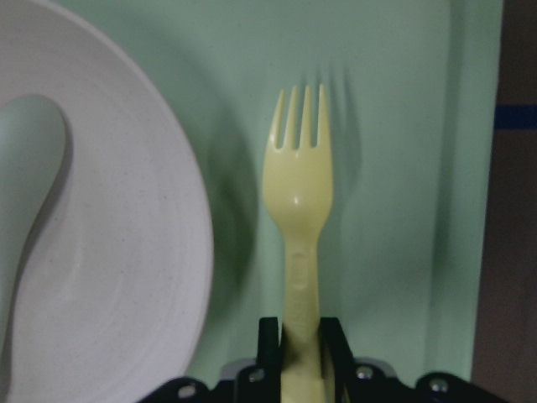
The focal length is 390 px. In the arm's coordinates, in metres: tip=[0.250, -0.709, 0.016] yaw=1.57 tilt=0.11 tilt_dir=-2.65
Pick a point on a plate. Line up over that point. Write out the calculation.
Plate: at (114, 285)
Where the gripper would land: (299, 343)
Error right in the picture ≈ -0.081 m
Error up in the picture ≈ 0.023 m
Picture right, in the arm's axes = (cos(yaw), sin(yaw)) = (cos(1.57), sin(1.57)) = (0.001, 1.000)
Picture up, in the arm's axes = (-sin(yaw), cos(yaw)) = (-1.000, 0.001)
Move = error right × picture right + error up × picture up = -0.081 × (0.001, 1.000) + 0.023 × (-1.000, 0.001) = (-0.023, -0.081) m
Goal = tip + move = (0.250, -0.709) + (-0.023, -0.081) = (0.227, -0.790) m
Length of the move = √((-0.023)² + (-0.081)²) = 0.084 m
Already lined up (within 0.02 m)? 0.084 ≥ 0.02, so no
